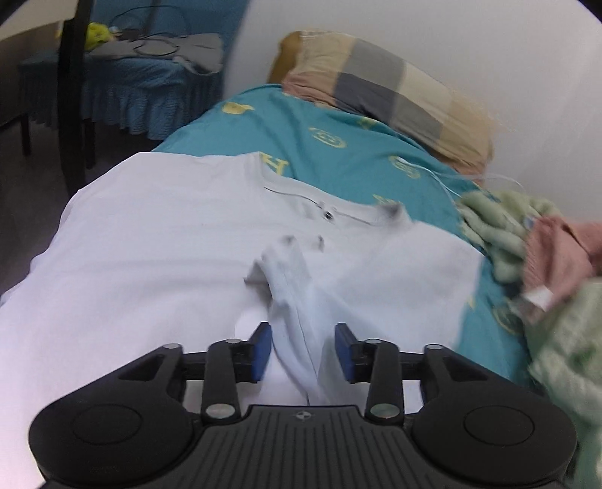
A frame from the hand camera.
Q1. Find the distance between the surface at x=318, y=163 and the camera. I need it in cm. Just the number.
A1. 39.8

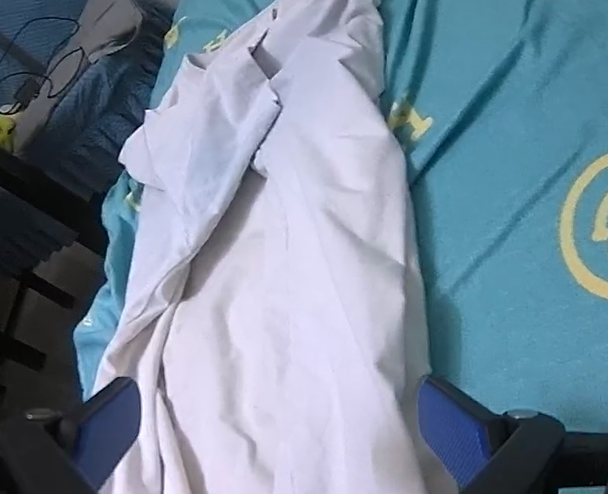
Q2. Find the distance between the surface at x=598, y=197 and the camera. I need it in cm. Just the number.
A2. 24.1

